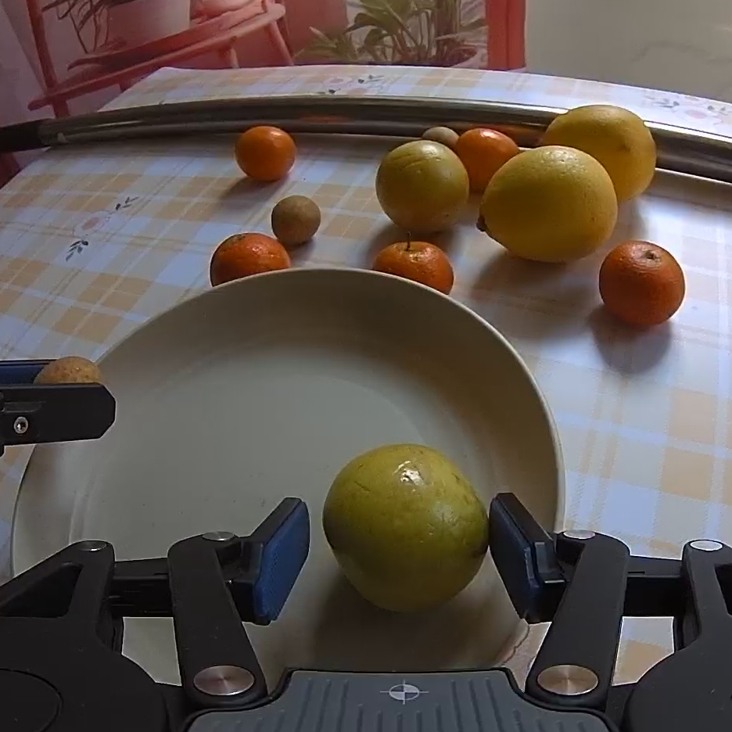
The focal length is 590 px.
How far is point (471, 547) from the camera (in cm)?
13.4
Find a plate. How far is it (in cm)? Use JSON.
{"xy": [248, 392], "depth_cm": 23.8}
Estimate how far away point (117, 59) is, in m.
0.79
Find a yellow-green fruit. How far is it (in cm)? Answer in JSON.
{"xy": [404, 518], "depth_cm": 13.1}
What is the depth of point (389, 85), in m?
0.44
